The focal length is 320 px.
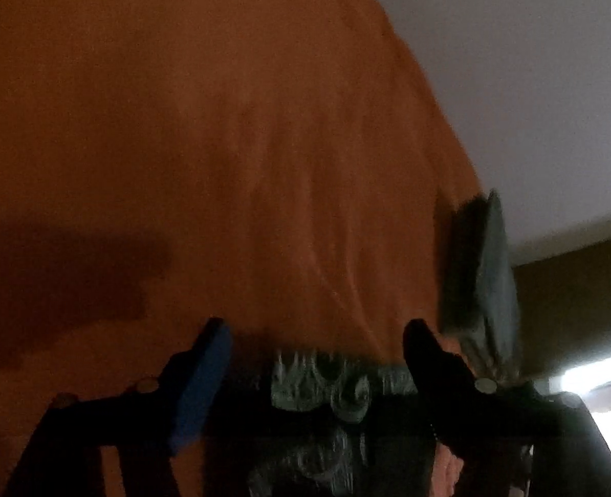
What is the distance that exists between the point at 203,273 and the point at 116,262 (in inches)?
1.91

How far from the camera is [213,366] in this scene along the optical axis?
109mm

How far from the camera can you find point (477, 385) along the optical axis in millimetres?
72

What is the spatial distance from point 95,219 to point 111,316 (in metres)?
0.044

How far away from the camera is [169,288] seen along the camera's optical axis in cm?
14.5

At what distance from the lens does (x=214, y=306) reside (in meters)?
0.163

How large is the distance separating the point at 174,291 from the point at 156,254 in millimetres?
20

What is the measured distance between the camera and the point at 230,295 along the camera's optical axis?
173 millimetres

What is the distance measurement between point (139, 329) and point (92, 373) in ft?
0.106

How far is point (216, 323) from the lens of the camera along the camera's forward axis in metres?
0.123

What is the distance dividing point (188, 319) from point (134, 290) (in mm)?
32

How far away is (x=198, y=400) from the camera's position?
8.7 cm

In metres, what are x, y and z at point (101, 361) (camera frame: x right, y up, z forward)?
(-0.090, -0.050, 0.111)

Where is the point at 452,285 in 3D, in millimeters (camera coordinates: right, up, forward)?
(215, -55, 427)

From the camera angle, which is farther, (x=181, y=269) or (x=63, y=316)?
(x=181, y=269)

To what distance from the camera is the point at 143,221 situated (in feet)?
0.460

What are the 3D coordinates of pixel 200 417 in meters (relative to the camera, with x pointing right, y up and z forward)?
(-0.033, -0.053, 0.085)

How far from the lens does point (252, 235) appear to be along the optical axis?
7.59 inches
